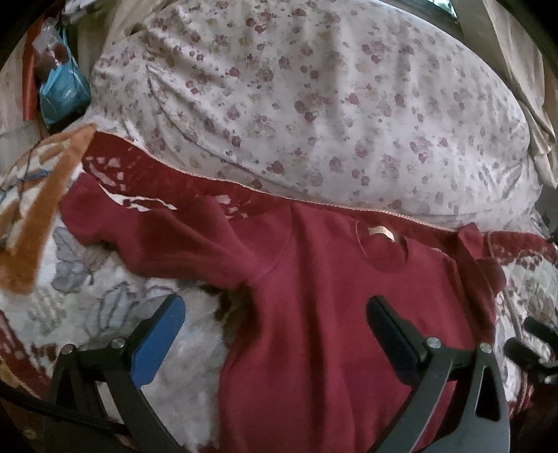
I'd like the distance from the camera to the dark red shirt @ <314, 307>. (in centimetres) 20.4 centimeters
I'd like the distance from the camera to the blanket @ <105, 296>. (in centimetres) 19.3 centimeters
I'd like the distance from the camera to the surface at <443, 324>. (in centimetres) 19.9 centimeters
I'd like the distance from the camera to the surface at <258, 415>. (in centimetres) 13.1 centimeters
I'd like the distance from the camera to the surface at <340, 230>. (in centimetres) 31.6 centimeters
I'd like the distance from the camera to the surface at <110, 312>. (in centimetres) 17.9 centimeters
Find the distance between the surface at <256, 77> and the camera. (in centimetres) 35.6 centimeters
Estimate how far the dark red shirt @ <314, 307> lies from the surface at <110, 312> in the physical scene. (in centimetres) 23.1 centimeters
